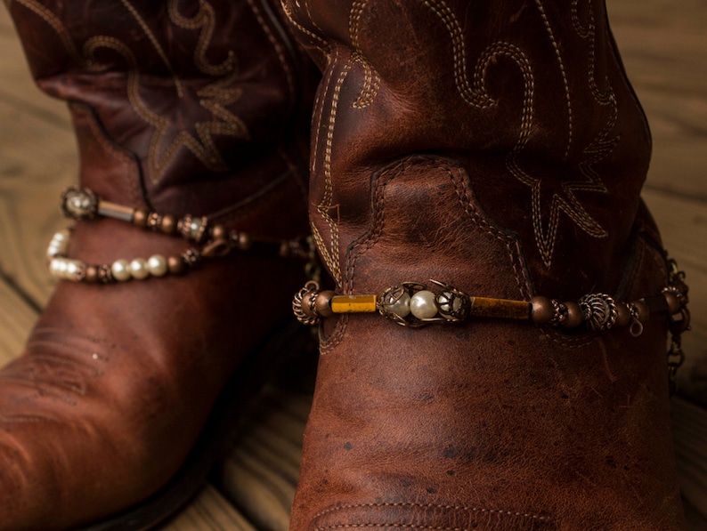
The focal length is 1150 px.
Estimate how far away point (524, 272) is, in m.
0.322
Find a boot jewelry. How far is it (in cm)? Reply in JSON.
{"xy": [156, 224], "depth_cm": 42.4}
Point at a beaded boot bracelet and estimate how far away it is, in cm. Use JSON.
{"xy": [466, 307], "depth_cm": 31.3}
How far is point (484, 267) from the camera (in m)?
0.320
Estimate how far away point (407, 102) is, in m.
0.311
